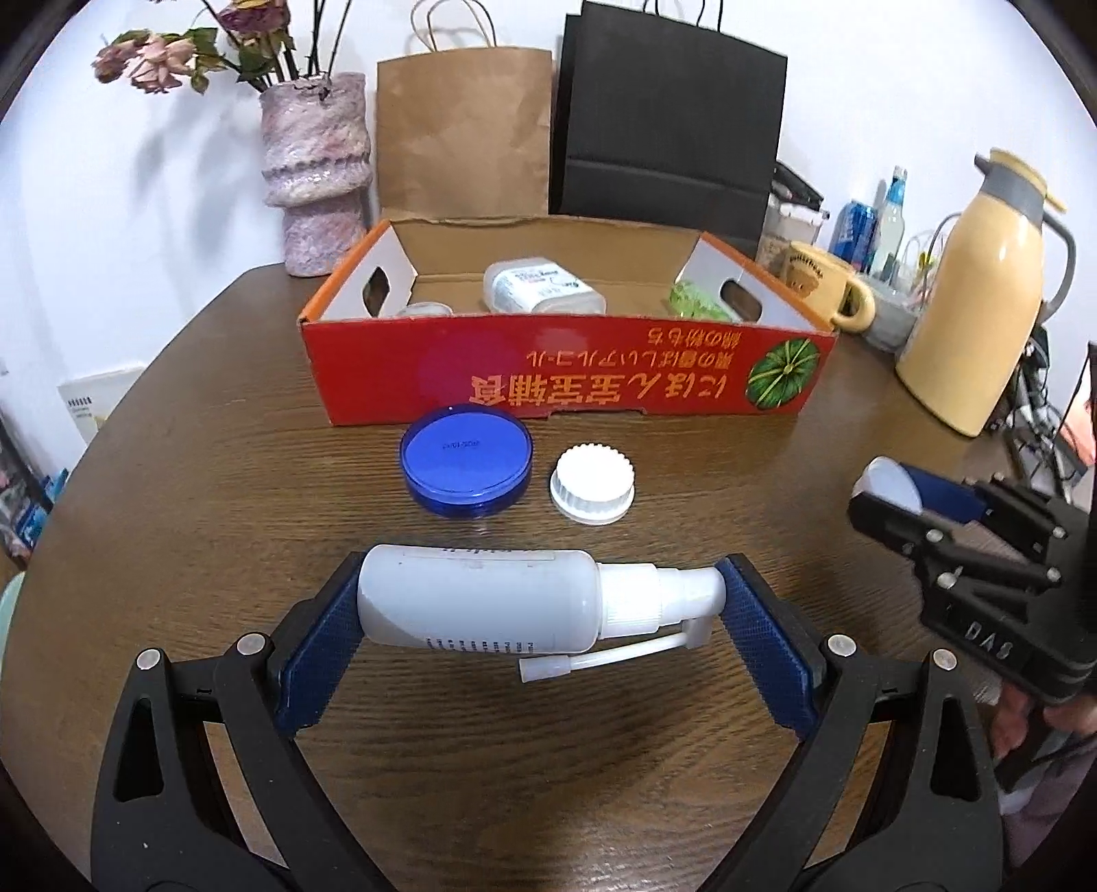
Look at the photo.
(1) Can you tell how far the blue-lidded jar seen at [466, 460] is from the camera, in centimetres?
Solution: 19.7 cm
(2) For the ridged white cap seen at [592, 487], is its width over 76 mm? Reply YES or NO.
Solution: NO
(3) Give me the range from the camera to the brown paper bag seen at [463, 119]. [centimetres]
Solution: 35.9 cm
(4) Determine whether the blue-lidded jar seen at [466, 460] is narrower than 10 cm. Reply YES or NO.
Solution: YES
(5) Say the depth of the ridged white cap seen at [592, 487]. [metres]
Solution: 0.188 m
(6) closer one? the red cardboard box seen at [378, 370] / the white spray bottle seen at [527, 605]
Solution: the white spray bottle
